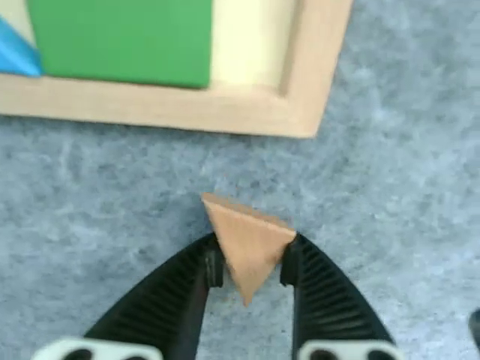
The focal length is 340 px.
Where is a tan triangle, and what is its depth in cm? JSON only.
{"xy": [260, 234], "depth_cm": 10.5}
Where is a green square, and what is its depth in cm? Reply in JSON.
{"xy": [147, 41], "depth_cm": 7.0}
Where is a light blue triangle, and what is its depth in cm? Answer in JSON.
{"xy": [19, 56], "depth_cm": 6.9}
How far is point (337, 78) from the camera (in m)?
0.085
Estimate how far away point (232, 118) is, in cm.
8.1
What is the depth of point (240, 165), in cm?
9.8
